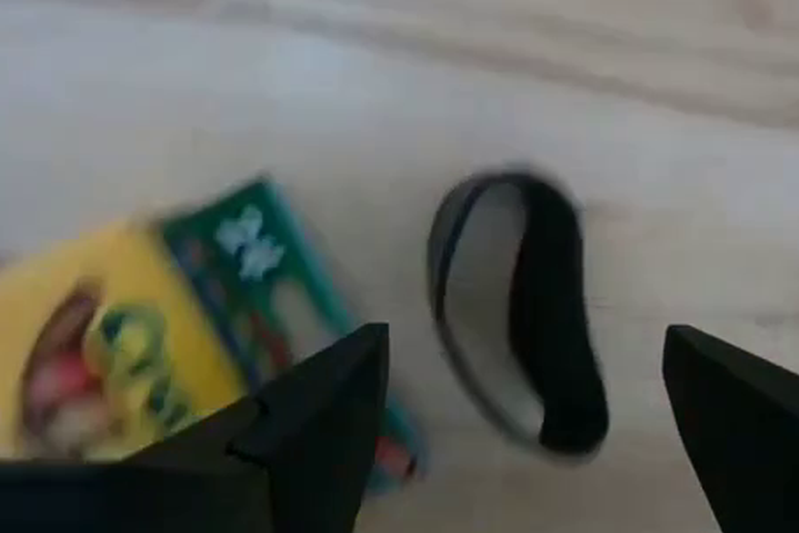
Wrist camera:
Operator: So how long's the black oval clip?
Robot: roughly 6.3 cm
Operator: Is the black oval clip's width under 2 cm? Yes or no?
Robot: no
